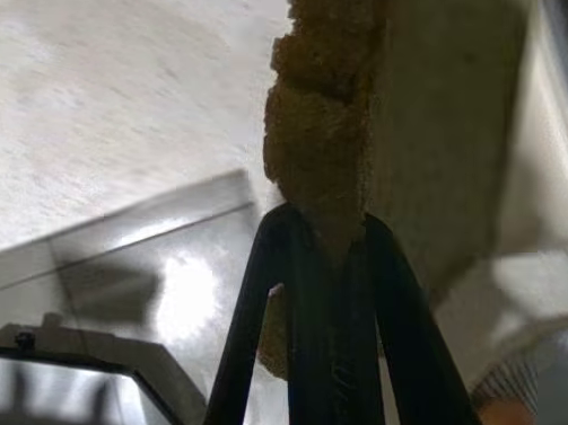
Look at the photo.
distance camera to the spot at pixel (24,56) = 0.44 m
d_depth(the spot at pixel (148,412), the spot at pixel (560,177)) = 0.75 m
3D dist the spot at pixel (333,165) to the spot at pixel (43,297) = 1.24 m
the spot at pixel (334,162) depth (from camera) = 0.11 m
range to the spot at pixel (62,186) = 0.43 m
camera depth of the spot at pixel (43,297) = 1.26 m
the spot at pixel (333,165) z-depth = 0.11 m
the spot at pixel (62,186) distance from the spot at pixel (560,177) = 0.28 m
